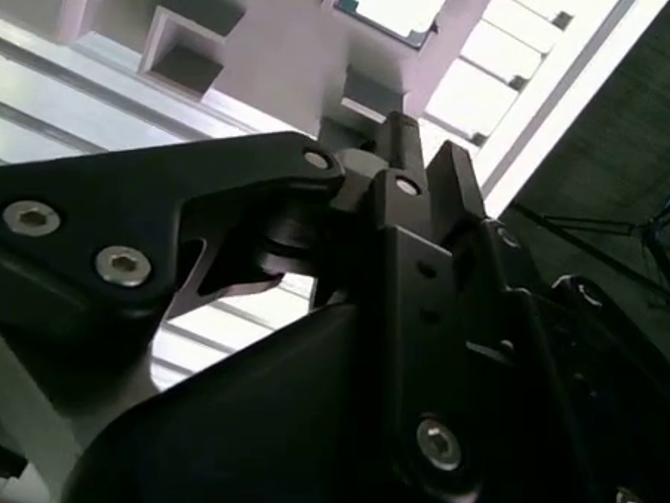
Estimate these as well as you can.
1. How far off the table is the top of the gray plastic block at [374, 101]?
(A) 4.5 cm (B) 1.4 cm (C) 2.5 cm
(A) 4.5 cm
